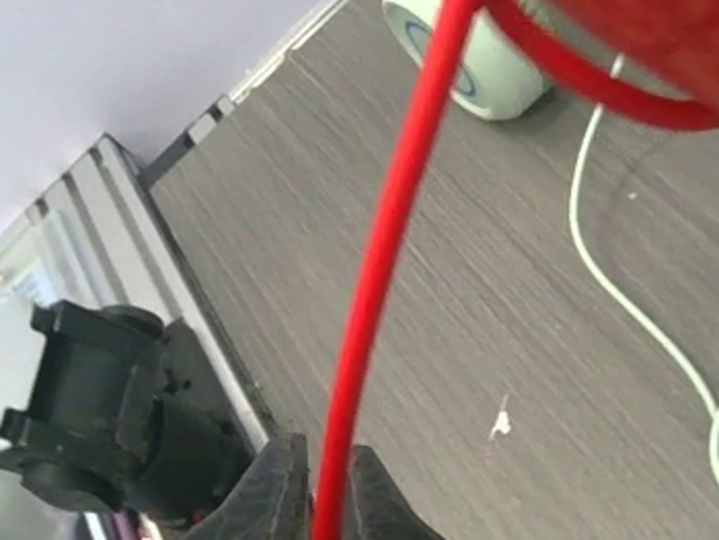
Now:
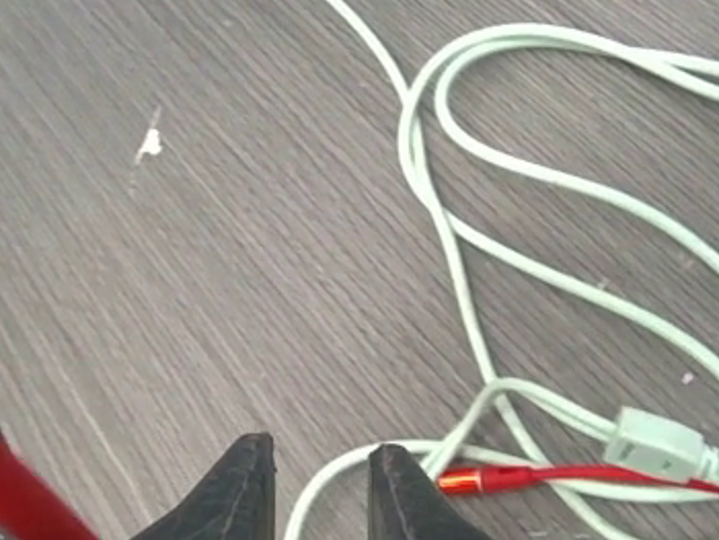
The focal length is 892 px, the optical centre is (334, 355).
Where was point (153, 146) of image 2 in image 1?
[503, 426]
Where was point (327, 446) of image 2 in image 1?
out of view
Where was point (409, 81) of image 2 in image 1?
[717, 397]
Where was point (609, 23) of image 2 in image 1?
out of view
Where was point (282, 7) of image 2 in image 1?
[603, 318]
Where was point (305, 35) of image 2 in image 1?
[624, 345]
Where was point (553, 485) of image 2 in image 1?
out of view
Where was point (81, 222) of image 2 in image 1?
[449, 483]
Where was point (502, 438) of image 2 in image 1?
out of view
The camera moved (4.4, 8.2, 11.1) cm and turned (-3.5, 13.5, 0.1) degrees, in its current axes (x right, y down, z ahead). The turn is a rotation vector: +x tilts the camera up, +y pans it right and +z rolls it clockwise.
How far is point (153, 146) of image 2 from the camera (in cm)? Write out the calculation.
Match in image 1: (503, 426)
Lens distortion: small
Corrected for the turn = (503, 426) rotated by (3.5, -13.5, -0.1) degrees = (291, 370)
Shift in y = 370 - 146 = 224 px
Pixels from centre = 370 - 355 = 15 px
Depth = (focal length * move down - pixels from centre * move ahead) / shift = (892 * 8.2 - 15 * 11.1) / 224 = (7314.4 - 166.5) / 224 = 7147.9 / 224 = 31.9 cm
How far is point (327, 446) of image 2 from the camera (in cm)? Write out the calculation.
Match in image 1: out of view, so can't triangulate
Depth by eye ≈ 25.8 cm
